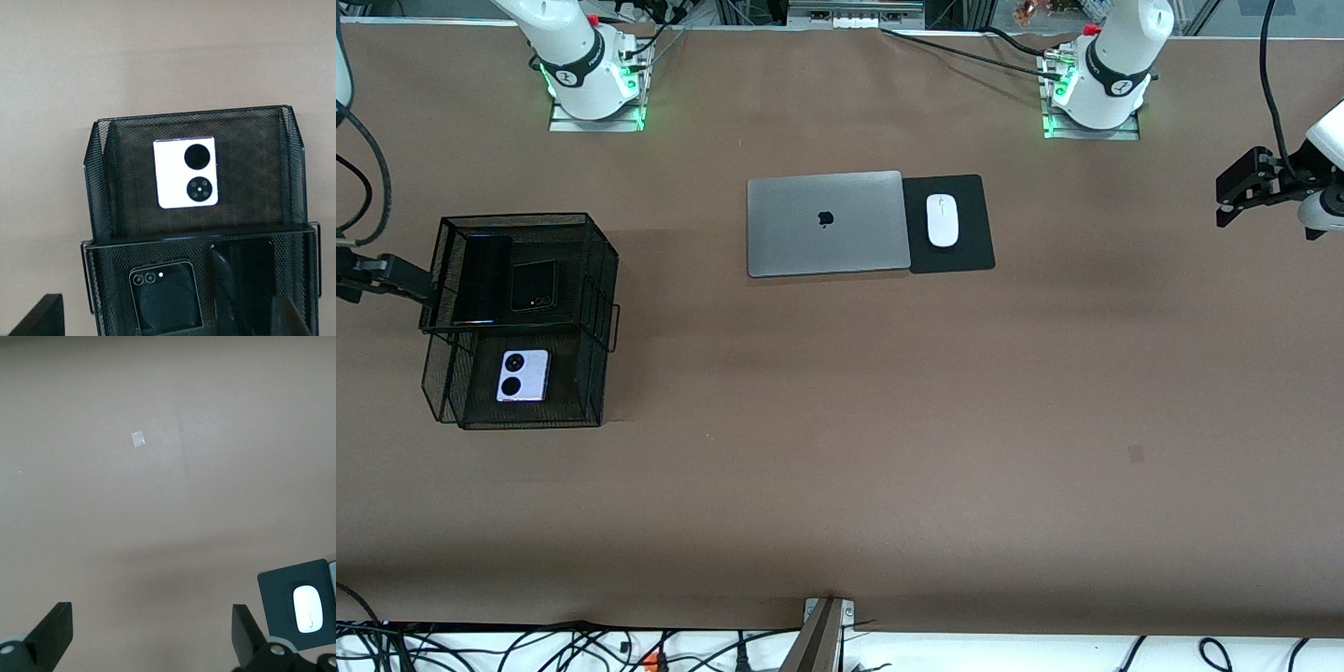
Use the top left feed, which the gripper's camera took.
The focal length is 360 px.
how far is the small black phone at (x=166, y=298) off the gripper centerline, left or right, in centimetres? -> 1.9 cm left or so.
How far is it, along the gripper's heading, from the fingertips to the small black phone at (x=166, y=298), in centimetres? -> Approx. 22.5 cm.
